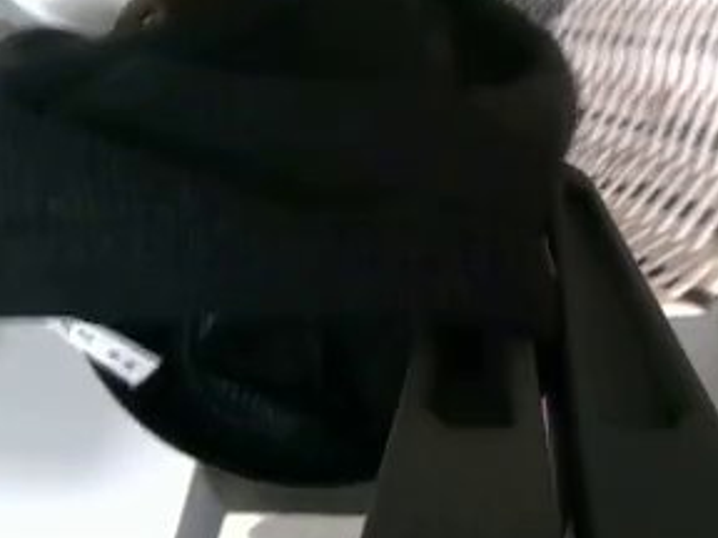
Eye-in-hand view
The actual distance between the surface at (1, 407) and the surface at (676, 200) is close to 50.9 cm.
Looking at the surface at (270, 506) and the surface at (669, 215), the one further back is the surface at (270, 506).
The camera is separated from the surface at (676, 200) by 30.0 cm.
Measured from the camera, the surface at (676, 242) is 28.8 cm away.
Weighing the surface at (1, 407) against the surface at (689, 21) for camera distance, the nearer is the surface at (689, 21).
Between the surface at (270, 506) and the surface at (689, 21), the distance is 46.5 cm.
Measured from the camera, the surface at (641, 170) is 31.9 cm away.
